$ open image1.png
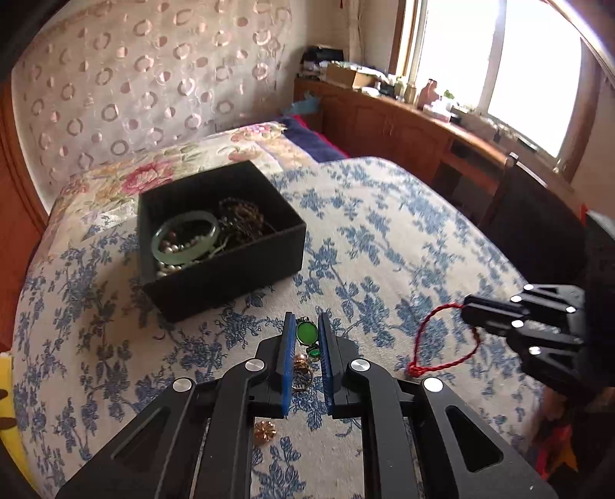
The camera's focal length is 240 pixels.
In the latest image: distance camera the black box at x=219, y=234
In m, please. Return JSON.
{"answer_m": 0.213}
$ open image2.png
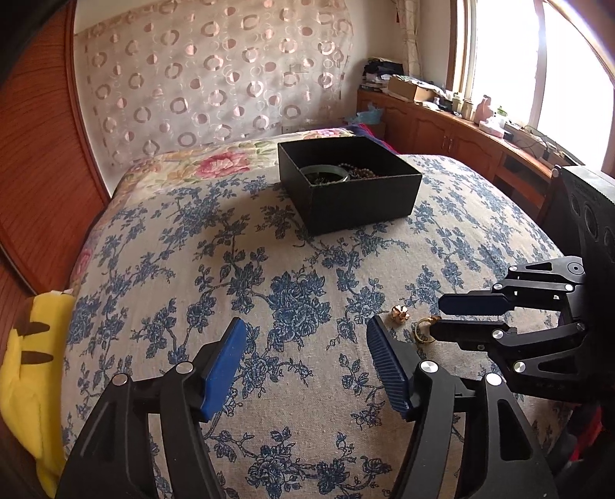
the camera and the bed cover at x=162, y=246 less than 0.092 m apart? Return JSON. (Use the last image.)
{"answer": false}
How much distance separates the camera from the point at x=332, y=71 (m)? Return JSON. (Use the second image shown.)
{"answer_m": 1.586}
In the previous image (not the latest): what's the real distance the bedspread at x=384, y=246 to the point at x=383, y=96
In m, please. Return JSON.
{"answer_m": 1.566}
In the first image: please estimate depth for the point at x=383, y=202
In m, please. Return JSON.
{"answer_m": 0.308}
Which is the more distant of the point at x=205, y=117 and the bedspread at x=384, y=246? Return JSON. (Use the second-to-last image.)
{"answer": "point at x=205, y=117"}
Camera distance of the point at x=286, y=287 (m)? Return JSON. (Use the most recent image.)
{"answer_m": 0.193}
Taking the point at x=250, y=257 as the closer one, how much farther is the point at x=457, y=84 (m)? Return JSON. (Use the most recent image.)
{"answer_m": 1.013}
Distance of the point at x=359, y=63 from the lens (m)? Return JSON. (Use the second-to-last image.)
{"answer_m": 1.449}
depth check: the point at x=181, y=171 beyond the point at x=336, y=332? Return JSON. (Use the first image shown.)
{"answer": true}
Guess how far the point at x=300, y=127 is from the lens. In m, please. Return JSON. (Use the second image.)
{"answer_m": 1.921}
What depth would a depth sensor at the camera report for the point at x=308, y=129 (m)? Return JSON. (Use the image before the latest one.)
{"answer_m": 1.193}
